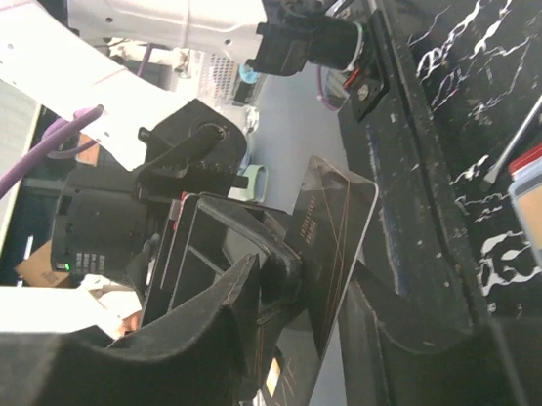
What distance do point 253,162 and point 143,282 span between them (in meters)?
0.75

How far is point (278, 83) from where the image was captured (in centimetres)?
88.7

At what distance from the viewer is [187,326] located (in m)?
0.08

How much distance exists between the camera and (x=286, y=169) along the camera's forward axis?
0.78 metres

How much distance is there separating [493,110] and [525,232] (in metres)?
0.11

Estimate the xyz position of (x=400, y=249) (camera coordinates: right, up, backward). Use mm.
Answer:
(132, -47, -422)

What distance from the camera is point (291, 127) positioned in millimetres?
782

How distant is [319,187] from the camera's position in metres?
0.14

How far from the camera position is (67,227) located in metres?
0.26

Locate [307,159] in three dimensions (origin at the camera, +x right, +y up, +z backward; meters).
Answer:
(0.060, 0.070, -0.687)

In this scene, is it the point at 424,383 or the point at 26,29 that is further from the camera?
the point at 26,29

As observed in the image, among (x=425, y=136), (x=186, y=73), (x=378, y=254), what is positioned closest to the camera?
(x=425, y=136)

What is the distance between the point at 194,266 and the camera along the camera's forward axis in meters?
0.20

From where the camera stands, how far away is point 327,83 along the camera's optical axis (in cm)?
63.6

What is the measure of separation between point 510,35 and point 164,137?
0.27 m

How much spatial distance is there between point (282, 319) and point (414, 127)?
33.0 centimetres

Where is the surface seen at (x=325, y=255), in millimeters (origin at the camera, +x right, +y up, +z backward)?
(17, -16, -128)

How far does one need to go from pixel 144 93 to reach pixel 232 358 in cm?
29.5

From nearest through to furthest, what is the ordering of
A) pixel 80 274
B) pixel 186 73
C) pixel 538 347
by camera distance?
pixel 538 347
pixel 80 274
pixel 186 73

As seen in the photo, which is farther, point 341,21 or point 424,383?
point 341,21

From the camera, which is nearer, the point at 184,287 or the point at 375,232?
the point at 184,287

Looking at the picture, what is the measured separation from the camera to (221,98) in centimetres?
112.4

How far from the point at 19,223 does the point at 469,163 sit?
2.78 metres
